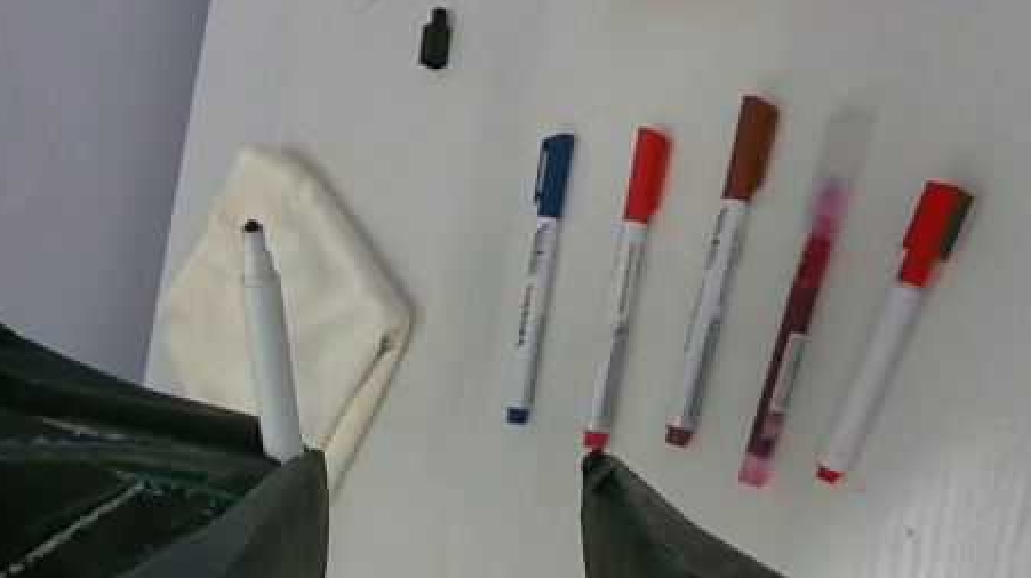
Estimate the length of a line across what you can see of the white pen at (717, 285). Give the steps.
Actual span ≈ 13.9 cm
Edges: (680, 446), (762, 99)
Apparent span = √((762 - 680)² + (446 - 99)²) = 357 px
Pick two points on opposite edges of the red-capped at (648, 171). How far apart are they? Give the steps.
Actual span ≈ 3.9 cm
Edges: (640, 220), (655, 130)
Apparent span = √((655 - 640)² + (220 - 130)²) = 91 px
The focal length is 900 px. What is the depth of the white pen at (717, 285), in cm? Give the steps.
Distance from the camera = focal length × actual span / apparent span = 900 × 13.9 / 357 = 35.0 cm
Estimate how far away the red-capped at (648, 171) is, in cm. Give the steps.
Distance from the camera = focal length × actual span / apparent span = 900 × 3.9 / 91 = 38.6 cm
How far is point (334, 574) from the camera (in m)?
0.525
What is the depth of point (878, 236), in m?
0.310
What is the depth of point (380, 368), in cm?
50.6
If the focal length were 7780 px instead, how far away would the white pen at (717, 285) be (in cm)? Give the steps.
Distance from the camera = focal length × actual span / apparent span = 7780 × 13.9 / 357 = 302.9 cm
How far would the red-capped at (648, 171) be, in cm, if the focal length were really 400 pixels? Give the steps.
Distance from the camera = focal length × actual span / apparent span = 400 × 3.9 / 91 = 17.1 cm
